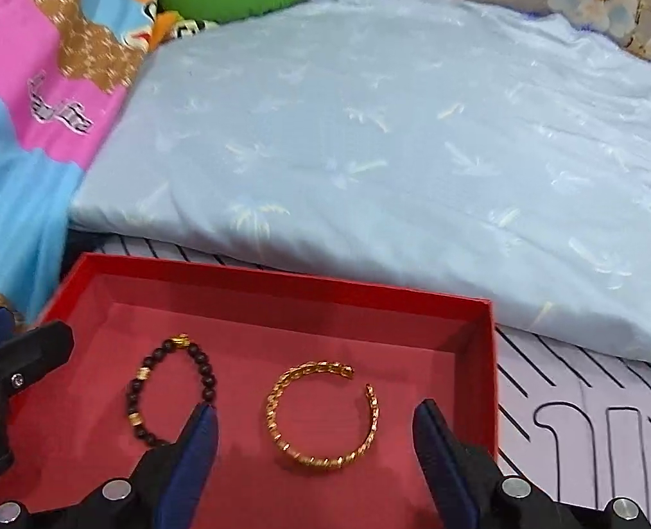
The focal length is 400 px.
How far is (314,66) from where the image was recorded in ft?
1.42

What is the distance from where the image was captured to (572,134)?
33.4 centimetres

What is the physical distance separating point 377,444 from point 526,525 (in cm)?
13.3

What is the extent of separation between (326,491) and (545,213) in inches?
8.97

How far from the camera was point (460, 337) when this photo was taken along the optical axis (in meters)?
0.20

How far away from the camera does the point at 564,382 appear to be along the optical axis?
0.20 m

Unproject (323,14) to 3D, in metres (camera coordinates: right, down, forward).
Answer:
(-0.001, -0.473, 0.642)

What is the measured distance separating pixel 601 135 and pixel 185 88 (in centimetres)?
46.7

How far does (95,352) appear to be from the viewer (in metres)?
0.23

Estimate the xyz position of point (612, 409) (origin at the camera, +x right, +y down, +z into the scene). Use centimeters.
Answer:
(17.5, 8.1, 18.3)

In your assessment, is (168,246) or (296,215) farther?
(168,246)

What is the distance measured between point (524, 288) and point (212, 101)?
13.15 inches

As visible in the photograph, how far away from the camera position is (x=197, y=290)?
22.4 cm

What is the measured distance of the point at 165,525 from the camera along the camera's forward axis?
6.5 centimetres

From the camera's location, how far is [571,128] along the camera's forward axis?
34.4 cm

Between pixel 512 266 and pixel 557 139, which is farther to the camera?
pixel 557 139
